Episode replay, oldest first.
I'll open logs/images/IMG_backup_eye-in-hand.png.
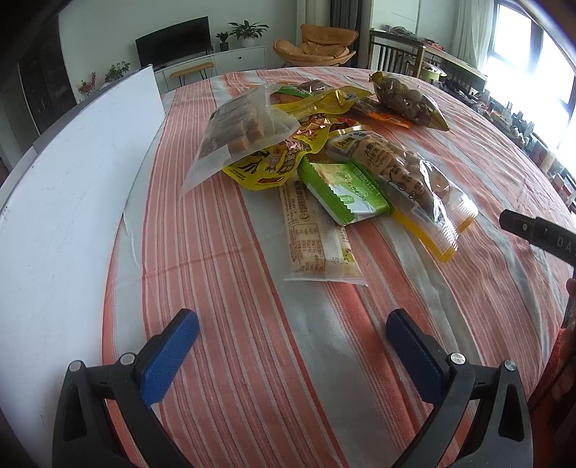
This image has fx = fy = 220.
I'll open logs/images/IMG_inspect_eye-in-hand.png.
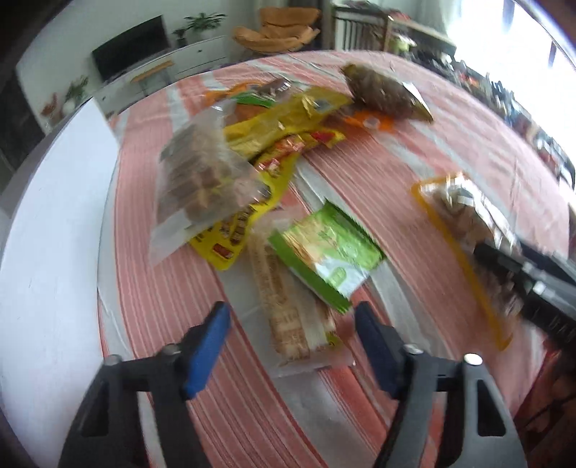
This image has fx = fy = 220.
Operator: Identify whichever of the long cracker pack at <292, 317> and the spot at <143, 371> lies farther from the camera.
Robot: The long cracker pack at <292, 317>
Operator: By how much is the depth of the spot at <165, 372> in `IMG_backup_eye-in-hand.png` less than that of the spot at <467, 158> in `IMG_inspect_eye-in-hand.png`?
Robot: 0.14 metres
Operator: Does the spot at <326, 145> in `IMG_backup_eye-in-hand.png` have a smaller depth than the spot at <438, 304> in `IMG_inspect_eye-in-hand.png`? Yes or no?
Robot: No
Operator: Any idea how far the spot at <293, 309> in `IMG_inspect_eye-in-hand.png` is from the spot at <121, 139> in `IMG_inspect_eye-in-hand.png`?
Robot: About 0.39 metres
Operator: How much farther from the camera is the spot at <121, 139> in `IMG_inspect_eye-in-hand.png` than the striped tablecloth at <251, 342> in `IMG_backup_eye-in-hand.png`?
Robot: 0.15 metres
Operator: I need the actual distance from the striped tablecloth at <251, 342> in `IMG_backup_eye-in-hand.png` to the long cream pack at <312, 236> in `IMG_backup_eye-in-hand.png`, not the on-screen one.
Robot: About 0.06 metres
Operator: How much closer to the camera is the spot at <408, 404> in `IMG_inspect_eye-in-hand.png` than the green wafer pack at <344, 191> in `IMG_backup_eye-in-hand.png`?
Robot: 0.09 metres
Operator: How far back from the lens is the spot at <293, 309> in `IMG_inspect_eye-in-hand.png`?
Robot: About 0.12 metres
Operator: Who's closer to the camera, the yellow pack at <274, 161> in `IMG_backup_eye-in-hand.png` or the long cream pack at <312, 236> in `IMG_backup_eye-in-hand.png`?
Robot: The long cream pack
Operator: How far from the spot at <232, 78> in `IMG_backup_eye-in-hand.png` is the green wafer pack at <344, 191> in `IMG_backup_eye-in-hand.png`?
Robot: About 0.45 metres
